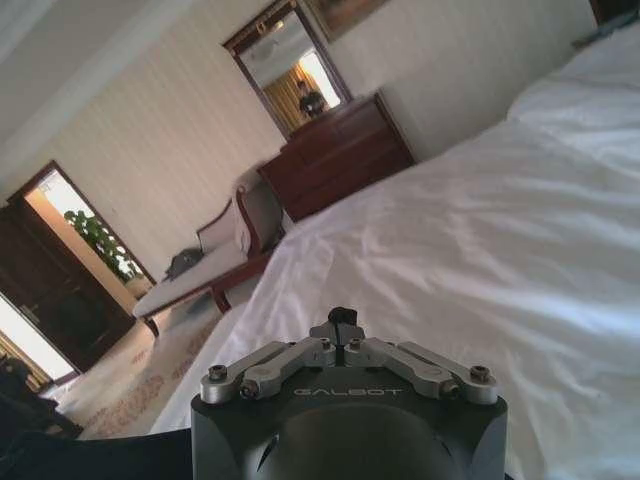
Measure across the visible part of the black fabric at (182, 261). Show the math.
Actual span: about 44.4 cm
Edge pixels: (166, 273), (200, 250)
Span in the image = sqrt((200 - 166)^2 + (273 - 250)^2) = 41 px
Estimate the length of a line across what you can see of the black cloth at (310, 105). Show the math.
Actual span: about 20.6 cm
Edge pixels: (304, 112), (321, 95)
Span in the image = sqrt((321 - 304)^2 + (112 - 95)^2) = 24 px
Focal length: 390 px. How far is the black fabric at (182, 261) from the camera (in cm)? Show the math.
Distance = focal length * actual span / span in the image = 390 * 44.4 / 41 = 422.3 cm
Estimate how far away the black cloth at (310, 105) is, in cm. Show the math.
Distance = focal length * actual span / span in the image = 390 * 20.6 / 24 = 334.8 cm
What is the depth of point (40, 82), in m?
3.733
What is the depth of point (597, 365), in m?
0.475
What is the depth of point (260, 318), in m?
1.179
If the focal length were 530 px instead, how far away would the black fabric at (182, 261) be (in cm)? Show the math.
Distance = focal length * actual span / span in the image = 530 * 44.4 / 41 = 574.0 cm
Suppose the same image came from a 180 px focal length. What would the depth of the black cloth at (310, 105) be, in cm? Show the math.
Distance = focal length * actual span / span in the image = 180 * 20.6 / 24 = 154.5 cm
